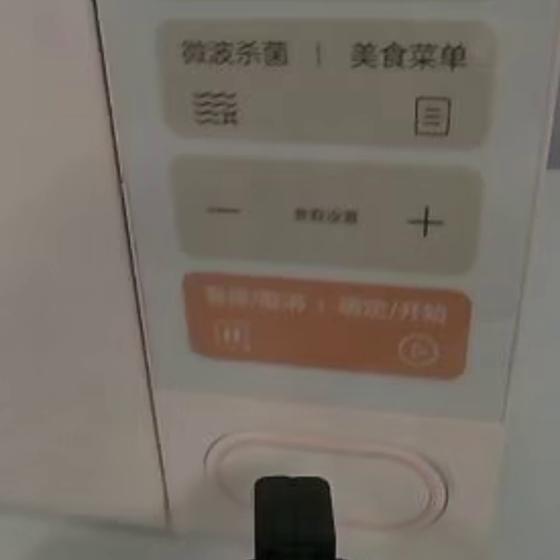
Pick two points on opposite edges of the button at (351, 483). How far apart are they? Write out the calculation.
Real size ≈ 5.7 cm
Edge pixels: (205, 464), (446, 496)
Apparent size = √((446 − 205)² + (496 − 464)²) = 243 px
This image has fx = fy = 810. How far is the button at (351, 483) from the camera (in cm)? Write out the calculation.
Distance from the camera = focal length × real size ÷ apparent size = 810 × 5.7 ÷ 243 = 19.0 cm
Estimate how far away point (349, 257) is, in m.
0.16
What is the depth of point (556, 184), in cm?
39.4
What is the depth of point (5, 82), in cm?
15.4
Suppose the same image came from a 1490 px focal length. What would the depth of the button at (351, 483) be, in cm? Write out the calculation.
Distance from the camera = focal length × real size ÷ apparent size = 1490 × 5.7 ÷ 243 = 35.0 cm
